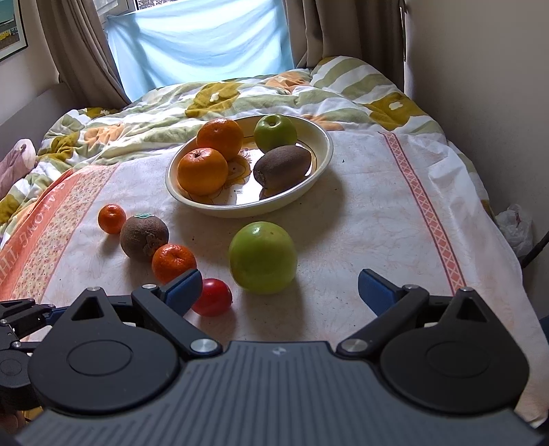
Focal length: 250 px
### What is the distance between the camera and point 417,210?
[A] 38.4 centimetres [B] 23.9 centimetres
B

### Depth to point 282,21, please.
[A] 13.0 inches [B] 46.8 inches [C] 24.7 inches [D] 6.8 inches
B

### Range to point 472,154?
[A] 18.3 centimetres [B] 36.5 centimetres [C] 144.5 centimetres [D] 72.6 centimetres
D

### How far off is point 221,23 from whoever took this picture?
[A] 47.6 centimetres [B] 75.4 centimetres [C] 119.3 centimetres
C

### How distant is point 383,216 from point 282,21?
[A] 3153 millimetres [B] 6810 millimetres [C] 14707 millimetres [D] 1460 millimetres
D

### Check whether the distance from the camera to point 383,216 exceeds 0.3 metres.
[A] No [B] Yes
A

